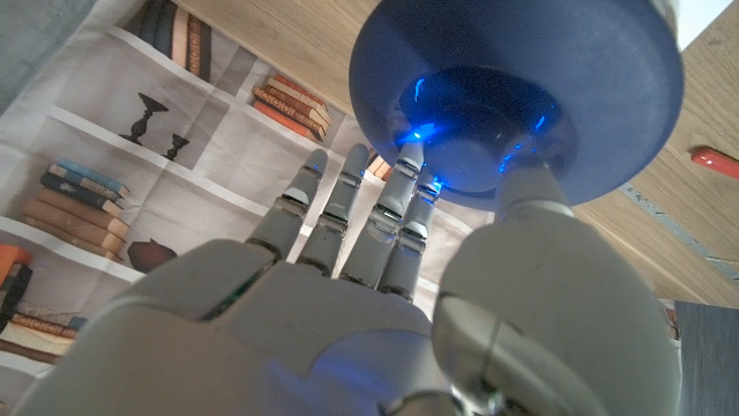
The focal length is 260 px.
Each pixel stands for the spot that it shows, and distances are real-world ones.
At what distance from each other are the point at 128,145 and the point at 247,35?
0.259 metres

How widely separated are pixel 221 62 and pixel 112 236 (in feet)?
1.076

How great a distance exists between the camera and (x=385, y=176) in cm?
56.1

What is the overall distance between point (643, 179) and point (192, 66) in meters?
0.762

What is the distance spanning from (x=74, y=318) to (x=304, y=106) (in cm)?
47.5

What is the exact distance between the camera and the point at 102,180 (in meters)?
0.407

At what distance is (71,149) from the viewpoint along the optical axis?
400 millimetres

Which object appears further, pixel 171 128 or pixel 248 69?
pixel 248 69

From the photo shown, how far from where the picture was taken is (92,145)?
0.410 m

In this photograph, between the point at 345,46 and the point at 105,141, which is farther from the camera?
the point at 105,141

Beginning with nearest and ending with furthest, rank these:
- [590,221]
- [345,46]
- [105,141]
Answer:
[345,46]
[105,141]
[590,221]

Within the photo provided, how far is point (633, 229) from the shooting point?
50.7 centimetres

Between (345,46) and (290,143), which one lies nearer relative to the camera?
(345,46)

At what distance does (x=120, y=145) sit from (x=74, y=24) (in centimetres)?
18.4

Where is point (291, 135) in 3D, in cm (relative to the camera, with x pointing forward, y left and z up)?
(50.6, 16.1, 14.7)

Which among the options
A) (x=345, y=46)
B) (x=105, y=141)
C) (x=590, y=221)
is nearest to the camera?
(x=345, y=46)

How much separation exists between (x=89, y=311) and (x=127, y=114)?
0.953 feet

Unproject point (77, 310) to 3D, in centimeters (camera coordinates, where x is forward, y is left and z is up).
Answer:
(38.0, 43.5, -12.6)

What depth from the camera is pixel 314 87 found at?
492mm

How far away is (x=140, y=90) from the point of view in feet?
1.438

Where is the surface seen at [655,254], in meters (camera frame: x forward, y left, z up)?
(0.559, -0.610, -0.075)

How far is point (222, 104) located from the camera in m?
0.475

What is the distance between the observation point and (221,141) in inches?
18.36
